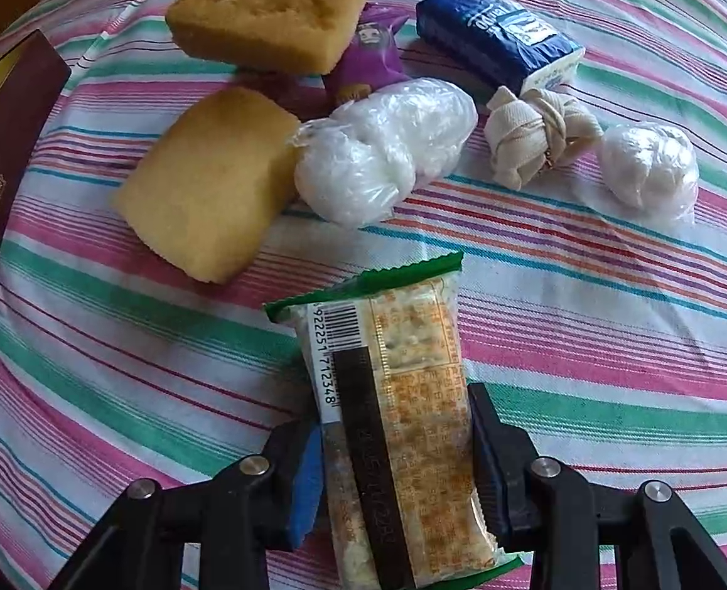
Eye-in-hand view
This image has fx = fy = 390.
Operator: ok so the blue tissue pack at (494, 34) and the cracker packet at (393, 410), which one is further away from the camera in this shot
Robot: blue tissue pack
Operator: What distance separates the surface at (651, 45) from the camera? Use metres. Just the number.
Robot: 0.191
Operator: Depth to the purple sachet at (369, 54), please. Use metres. Just the number.
Robot: 0.144
Operator: Which of the surface at (206, 360) and the knotted beige cloth at (538, 134) is at the greater distance from the camera?
Robot: surface at (206, 360)
